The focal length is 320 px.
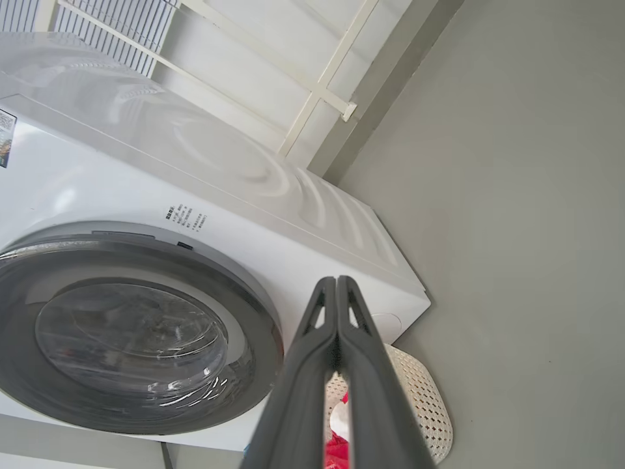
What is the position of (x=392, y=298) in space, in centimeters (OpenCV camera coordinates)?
(15.4, 12.4, 60.9)

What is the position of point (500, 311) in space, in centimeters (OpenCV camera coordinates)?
(32.8, 13.5, 53.3)

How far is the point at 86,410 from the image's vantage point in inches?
24.54

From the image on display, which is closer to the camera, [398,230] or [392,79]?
[398,230]

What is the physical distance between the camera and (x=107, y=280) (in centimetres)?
48.5

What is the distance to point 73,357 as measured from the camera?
1.901ft

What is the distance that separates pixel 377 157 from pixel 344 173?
0.242 m

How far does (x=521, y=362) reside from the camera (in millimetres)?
464

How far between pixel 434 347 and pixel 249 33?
126.9 centimetres

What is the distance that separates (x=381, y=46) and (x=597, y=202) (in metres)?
1.254

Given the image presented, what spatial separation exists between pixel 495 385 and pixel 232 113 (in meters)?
1.353

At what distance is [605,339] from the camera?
15.08 inches

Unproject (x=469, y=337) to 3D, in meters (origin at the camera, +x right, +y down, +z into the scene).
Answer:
(0.289, 0.191, 0.563)

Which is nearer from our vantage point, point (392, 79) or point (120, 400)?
point (120, 400)

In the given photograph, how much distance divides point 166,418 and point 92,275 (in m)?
0.386

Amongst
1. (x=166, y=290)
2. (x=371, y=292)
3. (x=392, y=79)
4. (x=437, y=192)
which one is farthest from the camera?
(x=392, y=79)

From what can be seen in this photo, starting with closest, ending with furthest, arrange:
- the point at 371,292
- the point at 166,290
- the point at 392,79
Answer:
the point at 166,290
the point at 371,292
the point at 392,79

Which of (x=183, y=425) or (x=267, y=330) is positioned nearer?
(x=267, y=330)

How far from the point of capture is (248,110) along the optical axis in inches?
55.26

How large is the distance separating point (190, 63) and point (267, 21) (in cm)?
33.3

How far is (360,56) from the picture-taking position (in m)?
1.450

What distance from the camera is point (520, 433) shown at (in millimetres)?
418

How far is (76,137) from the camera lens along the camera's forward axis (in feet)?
1.384
